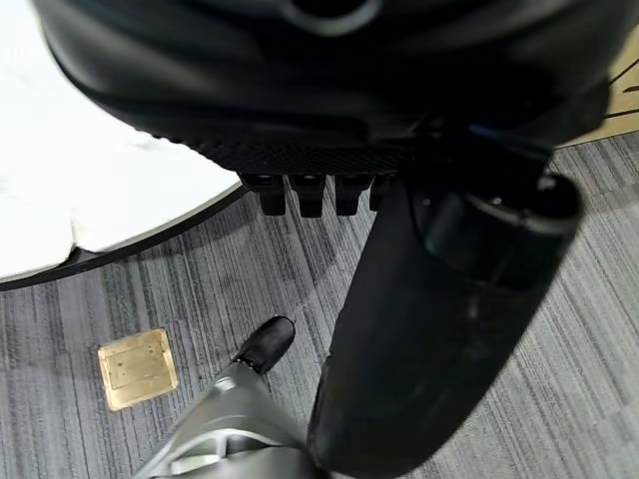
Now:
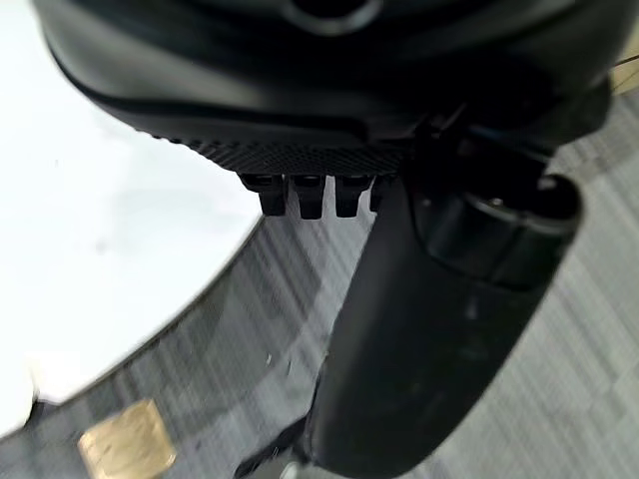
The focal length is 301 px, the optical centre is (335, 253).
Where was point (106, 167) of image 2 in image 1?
hidden
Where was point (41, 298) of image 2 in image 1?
[94, 175]
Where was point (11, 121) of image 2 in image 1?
hidden
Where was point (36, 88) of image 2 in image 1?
hidden
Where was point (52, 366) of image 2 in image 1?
[93, 227]
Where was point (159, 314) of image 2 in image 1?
[184, 205]
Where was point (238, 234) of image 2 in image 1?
hidden
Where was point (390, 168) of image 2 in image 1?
on the gripper
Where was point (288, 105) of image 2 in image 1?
on the gripper
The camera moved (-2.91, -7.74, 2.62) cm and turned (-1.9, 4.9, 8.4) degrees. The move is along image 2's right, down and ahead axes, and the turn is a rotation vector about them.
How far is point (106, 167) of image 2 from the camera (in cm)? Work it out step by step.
Same point in image 1: hidden, so can't triangulate
Depth ≈ 26.0 cm
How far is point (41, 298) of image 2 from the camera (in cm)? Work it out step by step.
Same point in image 1: (94, 175)
Lens distortion: small
Without the rotation = (94, 175) rotated by (1.9, -4.9, -8.4) degrees = (36, 199)
Shift in y = 199 - 298 = -99 px
Pixels from centre = 199 - 253 = -54 px
Depth = (focal length · move down - pixels from centre · move ahead) / shift = (301 · (-7.74) - (-54) · 2.62) / (-99) = (-2329.74 - (-141.48)) / (-99) = -2188.26 / (-99) = 22.1 cm
